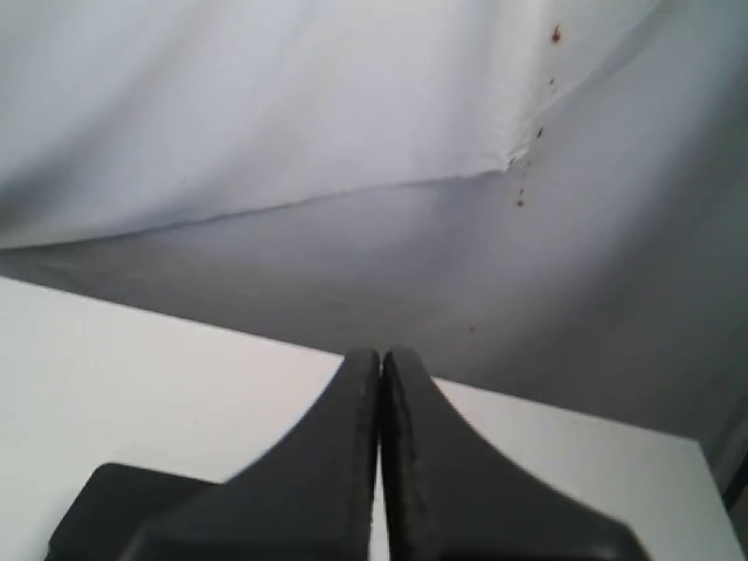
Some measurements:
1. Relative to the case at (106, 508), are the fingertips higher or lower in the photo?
Higher
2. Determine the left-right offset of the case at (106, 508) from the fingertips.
Left by 20.2 cm
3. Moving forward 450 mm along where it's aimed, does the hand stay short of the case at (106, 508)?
No
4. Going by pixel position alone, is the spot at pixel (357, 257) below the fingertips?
No
